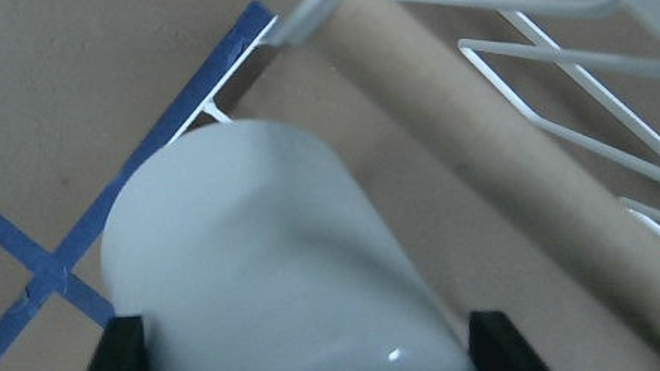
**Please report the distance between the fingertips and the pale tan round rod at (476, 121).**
0.084 m

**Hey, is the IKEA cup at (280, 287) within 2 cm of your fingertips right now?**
No

